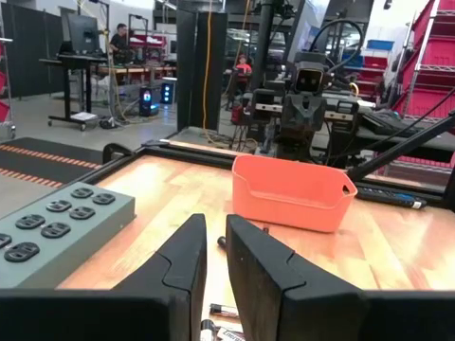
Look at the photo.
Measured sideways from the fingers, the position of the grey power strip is 15.4cm to the left.
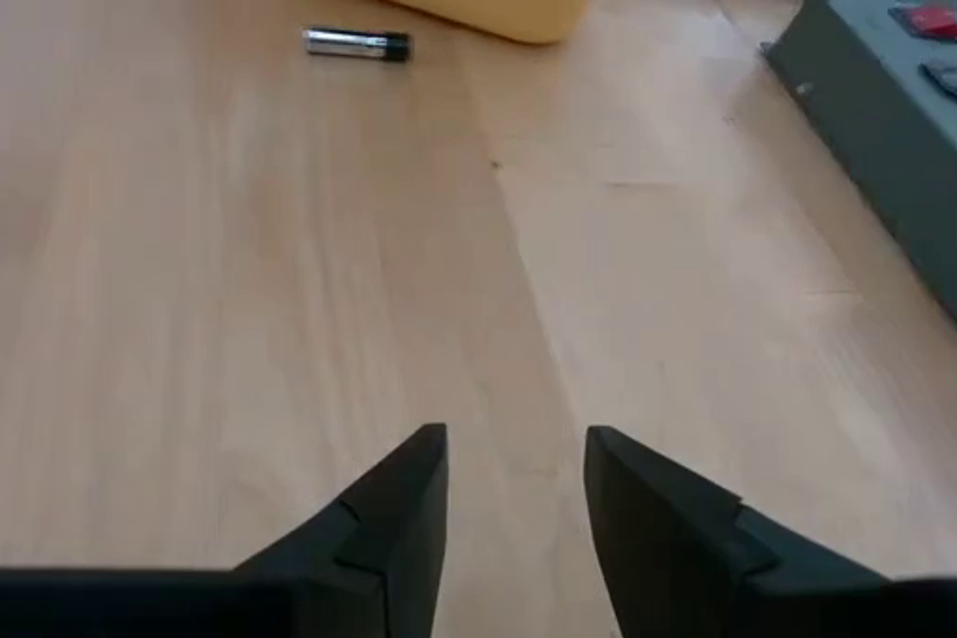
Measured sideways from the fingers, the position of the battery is 4.4cm to the left.
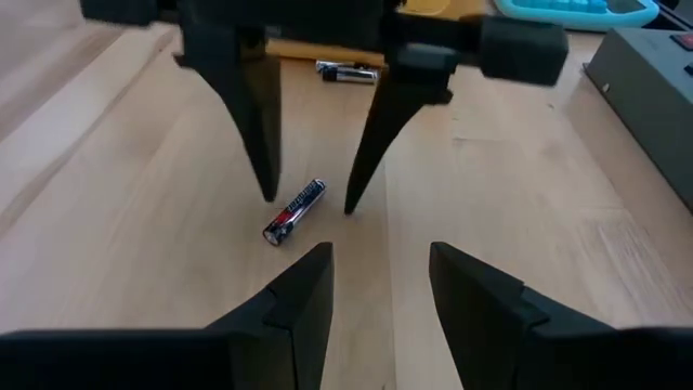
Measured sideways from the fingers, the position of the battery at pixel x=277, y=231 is 4.5cm to the left.
